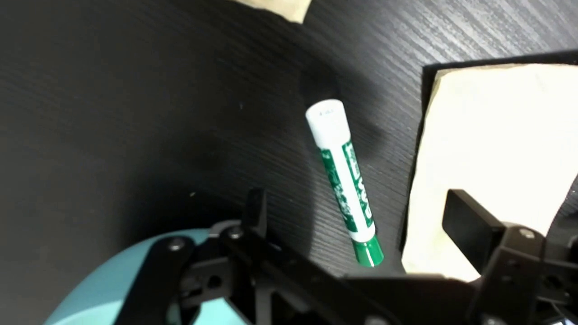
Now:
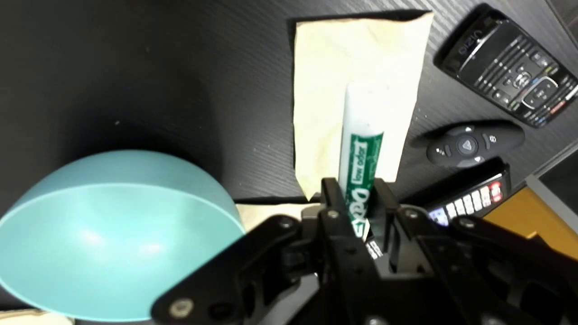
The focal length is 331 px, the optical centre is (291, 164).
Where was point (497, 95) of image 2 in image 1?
out of view
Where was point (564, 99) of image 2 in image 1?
out of view
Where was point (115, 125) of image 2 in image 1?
[190, 197]
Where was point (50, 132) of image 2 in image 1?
[114, 203]
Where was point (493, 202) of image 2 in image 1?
out of view
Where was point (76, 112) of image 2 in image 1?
[146, 181]
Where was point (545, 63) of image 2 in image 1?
out of view
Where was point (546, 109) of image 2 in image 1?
out of view
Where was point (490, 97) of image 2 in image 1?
out of view
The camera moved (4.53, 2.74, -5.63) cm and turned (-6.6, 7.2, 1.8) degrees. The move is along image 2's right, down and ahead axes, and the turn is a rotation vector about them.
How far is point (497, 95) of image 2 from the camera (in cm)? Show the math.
In image 1: out of view, so can't triangulate
Estimated depth ≈ 27.2 cm
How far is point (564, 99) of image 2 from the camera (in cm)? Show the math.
In image 1: out of view, so can't triangulate
Estimated depth ≈ 28.9 cm
